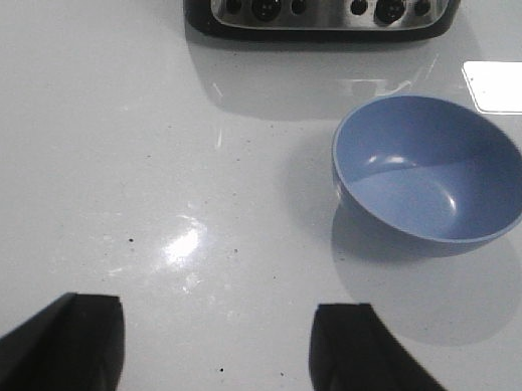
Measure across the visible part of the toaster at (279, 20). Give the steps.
Real size ≈ 25.2 cm
Edges: (187, 20), (452, 20)
Size in pixels = 452 - 187 = 265 px
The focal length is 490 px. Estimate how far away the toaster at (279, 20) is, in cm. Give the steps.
Depth = focal length × real size / size in pixels = 490 × 25.2 / 265 = 46.6 cm
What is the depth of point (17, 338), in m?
0.09
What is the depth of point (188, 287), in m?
0.34
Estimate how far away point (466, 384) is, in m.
0.31
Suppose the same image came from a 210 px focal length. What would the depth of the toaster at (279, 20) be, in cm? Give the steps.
Depth = focal length × real size / size in pixels = 210 × 25.2 / 265 = 20.0 cm
